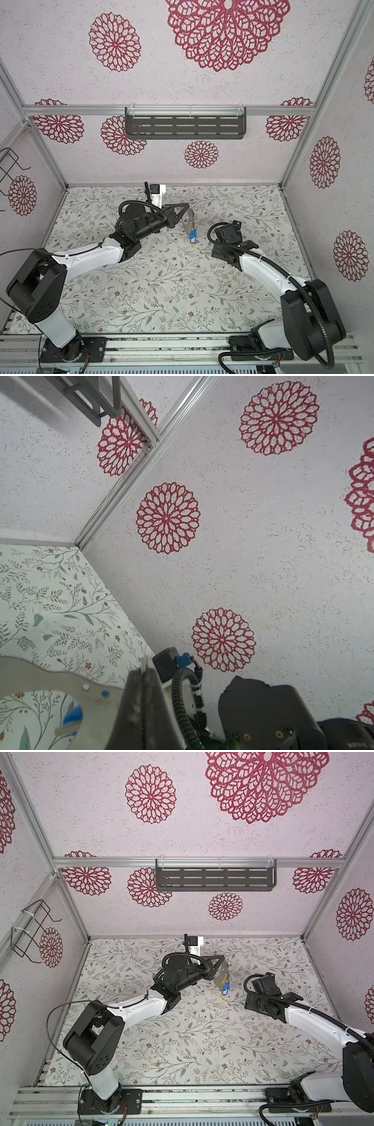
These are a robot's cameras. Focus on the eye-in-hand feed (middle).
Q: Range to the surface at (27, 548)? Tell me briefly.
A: Maybe 46 centimeters.
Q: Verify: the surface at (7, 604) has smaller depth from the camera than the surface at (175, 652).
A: no
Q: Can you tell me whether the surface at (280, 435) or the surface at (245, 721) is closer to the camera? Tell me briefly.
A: Should be the surface at (245, 721).
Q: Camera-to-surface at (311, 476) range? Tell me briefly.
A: About 58 centimeters.
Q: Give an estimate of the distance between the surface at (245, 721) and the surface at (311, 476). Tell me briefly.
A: Estimated: 56 centimeters.
